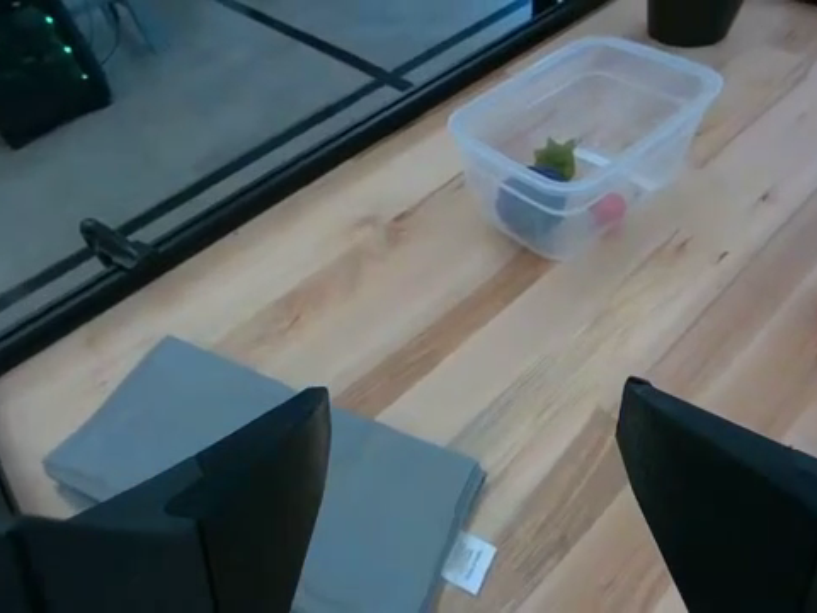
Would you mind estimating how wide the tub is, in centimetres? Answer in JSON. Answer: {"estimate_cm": 18.2}
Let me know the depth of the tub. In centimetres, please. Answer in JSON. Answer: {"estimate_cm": 42.0}
